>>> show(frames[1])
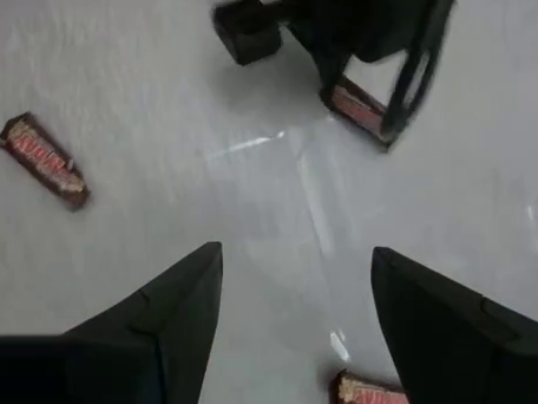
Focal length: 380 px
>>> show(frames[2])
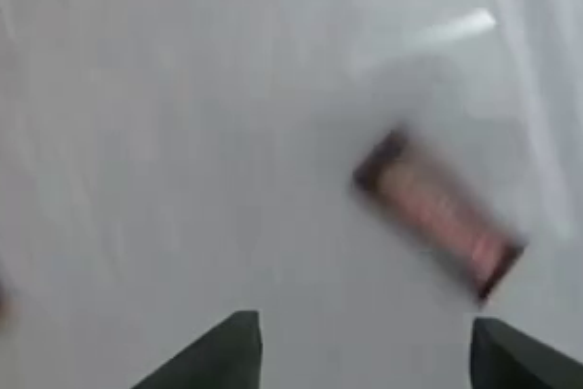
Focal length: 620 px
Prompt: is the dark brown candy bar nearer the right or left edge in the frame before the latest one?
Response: left

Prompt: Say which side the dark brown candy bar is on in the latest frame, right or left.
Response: right

